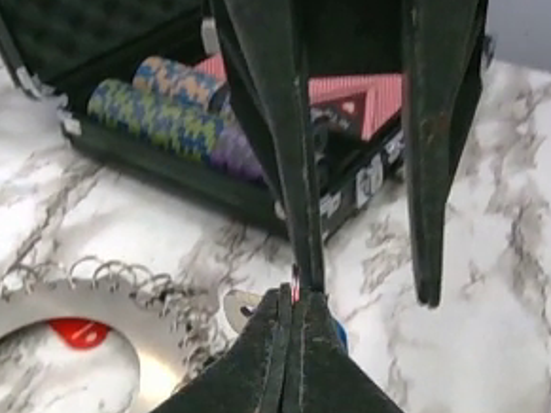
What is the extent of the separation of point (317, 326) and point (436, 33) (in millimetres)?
71

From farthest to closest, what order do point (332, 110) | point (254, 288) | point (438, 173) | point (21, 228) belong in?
point (332, 110) > point (21, 228) > point (254, 288) > point (438, 173)

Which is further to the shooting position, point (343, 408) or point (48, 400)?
point (48, 400)

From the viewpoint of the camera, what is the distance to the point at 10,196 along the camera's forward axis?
48.8cm

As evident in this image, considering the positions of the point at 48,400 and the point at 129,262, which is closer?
the point at 48,400

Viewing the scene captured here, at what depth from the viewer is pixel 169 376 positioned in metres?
0.360

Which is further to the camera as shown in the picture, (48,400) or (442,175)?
(48,400)

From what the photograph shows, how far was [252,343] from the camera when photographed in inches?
4.48

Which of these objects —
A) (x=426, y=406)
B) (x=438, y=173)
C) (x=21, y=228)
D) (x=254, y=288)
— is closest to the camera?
(x=438, y=173)

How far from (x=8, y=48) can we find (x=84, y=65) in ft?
0.195

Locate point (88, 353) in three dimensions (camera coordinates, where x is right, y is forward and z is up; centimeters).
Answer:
(-9.5, 38.4, -7.5)

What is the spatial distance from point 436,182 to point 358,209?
0.320m

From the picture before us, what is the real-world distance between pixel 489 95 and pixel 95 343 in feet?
1.256

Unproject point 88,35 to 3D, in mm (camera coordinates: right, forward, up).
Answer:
(-135, 550, 124)

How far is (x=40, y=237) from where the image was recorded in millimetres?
455

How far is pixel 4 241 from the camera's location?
17.78 inches

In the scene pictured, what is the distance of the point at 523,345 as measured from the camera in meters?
0.388

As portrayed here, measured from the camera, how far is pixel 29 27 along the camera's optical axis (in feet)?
1.679

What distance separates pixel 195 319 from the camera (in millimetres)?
401

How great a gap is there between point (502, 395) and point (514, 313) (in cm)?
6.0

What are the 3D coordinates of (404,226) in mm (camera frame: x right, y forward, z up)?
(82, 468, -13)

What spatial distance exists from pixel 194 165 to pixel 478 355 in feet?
0.670

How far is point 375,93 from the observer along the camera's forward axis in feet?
1.799
